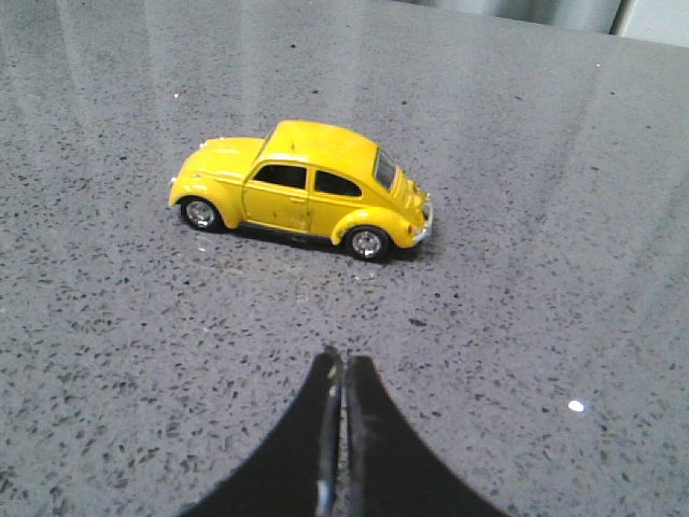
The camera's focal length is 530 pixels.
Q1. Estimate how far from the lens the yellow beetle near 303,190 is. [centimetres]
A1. 20.4

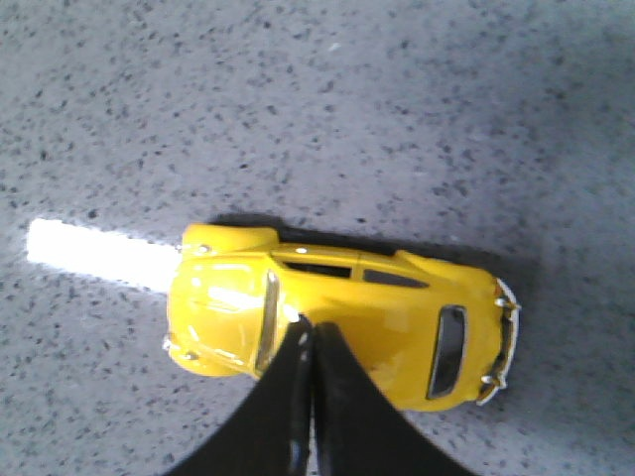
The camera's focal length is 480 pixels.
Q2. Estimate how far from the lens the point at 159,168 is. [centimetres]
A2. 15.1

